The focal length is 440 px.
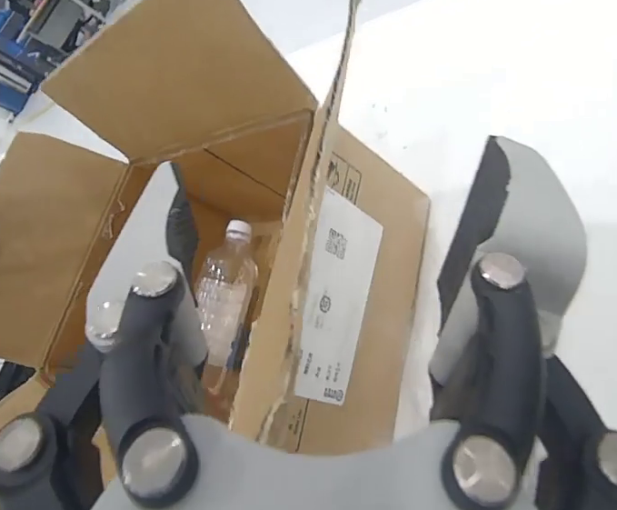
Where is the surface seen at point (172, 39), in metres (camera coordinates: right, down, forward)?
(-0.097, -0.146, 0.283)

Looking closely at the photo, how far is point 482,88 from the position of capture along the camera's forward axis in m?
0.391

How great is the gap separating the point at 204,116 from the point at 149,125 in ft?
0.252

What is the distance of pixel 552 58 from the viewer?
13.69 inches

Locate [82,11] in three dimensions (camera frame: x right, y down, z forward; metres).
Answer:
(-2.669, -2.769, 4.685)

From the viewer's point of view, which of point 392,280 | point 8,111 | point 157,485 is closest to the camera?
point 157,485

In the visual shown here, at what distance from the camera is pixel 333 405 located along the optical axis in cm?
30.1

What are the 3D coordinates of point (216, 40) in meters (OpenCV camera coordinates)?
(-0.063, -0.138, 0.269)

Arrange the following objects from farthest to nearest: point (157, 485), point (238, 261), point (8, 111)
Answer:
point (8, 111)
point (238, 261)
point (157, 485)

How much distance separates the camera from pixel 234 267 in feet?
1.637

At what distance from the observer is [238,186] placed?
1.484 ft

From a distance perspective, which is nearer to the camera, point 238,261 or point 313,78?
point 238,261

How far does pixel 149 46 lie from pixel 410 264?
0.862 feet

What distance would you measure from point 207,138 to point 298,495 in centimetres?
36.4

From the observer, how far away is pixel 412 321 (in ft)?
1.215

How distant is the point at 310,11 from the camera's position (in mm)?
1901

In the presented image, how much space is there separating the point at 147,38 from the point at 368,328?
0.261 metres

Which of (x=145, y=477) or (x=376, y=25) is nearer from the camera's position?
(x=145, y=477)

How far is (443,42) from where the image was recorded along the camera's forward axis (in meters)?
0.442

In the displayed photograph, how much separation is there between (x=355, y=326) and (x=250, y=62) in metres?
0.194

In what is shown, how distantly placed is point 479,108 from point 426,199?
4.08 inches

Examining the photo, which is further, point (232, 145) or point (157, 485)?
point (232, 145)

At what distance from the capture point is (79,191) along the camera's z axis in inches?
17.14
